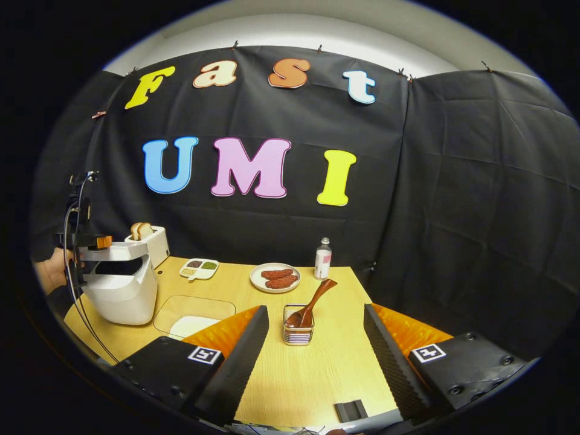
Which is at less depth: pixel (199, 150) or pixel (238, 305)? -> pixel (238, 305)
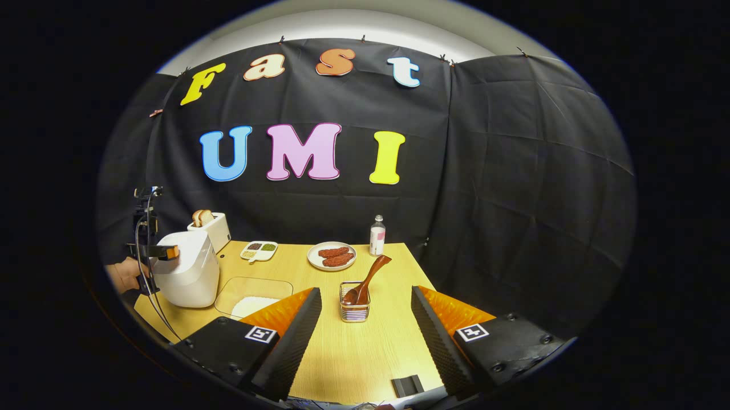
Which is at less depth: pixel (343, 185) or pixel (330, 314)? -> pixel (330, 314)
